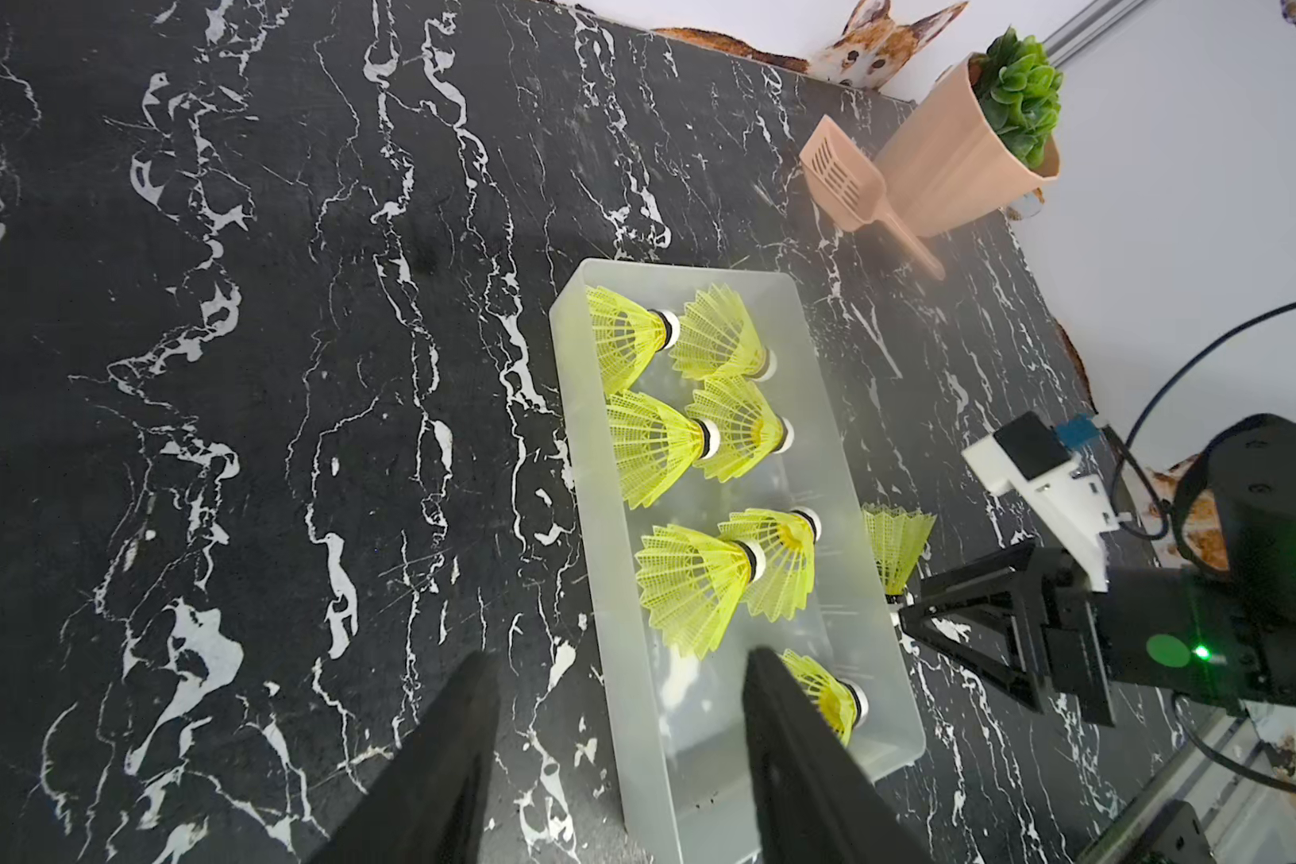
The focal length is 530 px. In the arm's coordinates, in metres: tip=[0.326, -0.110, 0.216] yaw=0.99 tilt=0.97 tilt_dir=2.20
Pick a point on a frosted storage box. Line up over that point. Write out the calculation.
Frosted storage box: pixel (693, 743)
Where the gripper would land: (438, 644)
Offset right in the picture ≈ 0.146 m
Offset up in the picture ≈ -0.050 m
Picture right, in the arm's axes = (cos(yaw), sin(yaw)) = (cos(0.99), sin(0.99)) = (0.549, 0.836)
Picture up, in the arm's axes = (-sin(yaw), cos(yaw)) = (-0.836, 0.549)
Move = offset right * picture right + offset up * picture up = 0.146 * (0.549, 0.836) + (-0.050) * (-0.836, 0.549) = (0.122, 0.095) m
Goal = tip + move = (0.326, -0.110) + (0.122, 0.095) = (0.448, -0.015) m
Length of the move = sqrt(0.122^2 + 0.095^2) = 0.155 m
Already lined up (within 0.02 m)? 0.155 >= 0.02, so no
